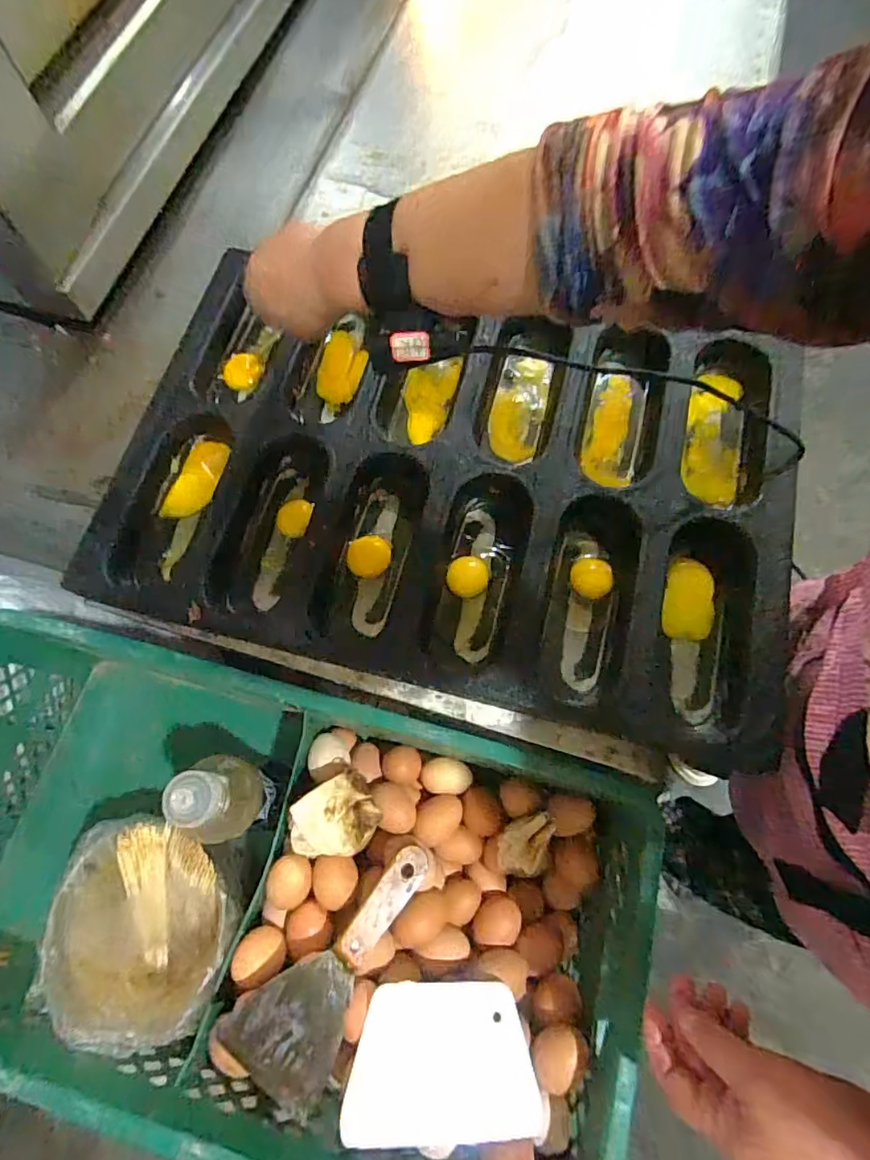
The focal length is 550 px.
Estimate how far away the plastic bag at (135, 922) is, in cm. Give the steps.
Edge pixels: (162, 820), (77, 1050)
Actual size ≈ 22.8 cm
Size in the image = √((162 - 77)² + (1050 - 820)²) = 245 px
Distance from the camera = focal length · actual size / size in the image = 550 · 22.8 / 245 = 51.2 cm
